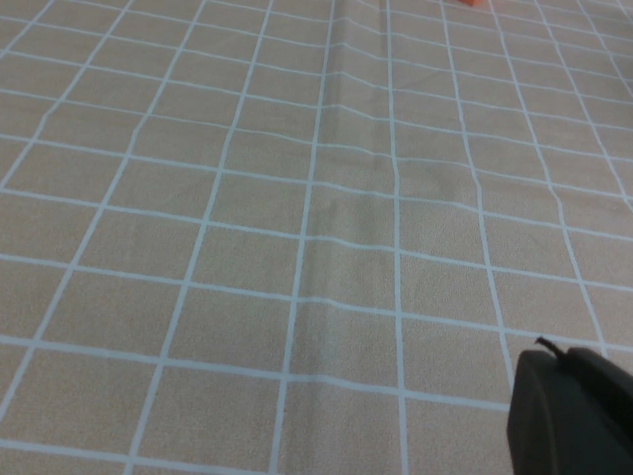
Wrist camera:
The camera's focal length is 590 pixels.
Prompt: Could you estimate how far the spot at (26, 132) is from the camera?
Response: 311 millimetres

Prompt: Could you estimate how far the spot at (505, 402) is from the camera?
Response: 244 millimetres

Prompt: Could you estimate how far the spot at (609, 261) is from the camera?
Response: 323 millimetres

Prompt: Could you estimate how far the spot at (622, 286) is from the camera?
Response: 309 millimetres

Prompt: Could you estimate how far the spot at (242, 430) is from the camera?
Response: 214 millimetres

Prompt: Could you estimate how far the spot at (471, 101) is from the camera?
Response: 424 millimetres

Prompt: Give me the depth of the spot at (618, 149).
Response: 414 millimetres

